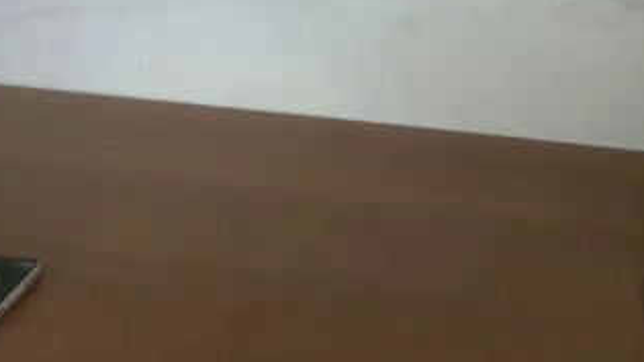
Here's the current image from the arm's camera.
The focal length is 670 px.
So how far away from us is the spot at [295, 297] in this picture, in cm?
Roughly 40.4cm.
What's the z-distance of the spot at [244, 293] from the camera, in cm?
Roughly 41.0cm from the viewpoint.
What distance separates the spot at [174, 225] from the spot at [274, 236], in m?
Best guess: 0.072m.
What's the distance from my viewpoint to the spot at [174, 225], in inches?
Maybe 18.9in.
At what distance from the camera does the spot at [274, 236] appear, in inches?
Its depth is about 18.3in.
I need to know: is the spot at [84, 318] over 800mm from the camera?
no
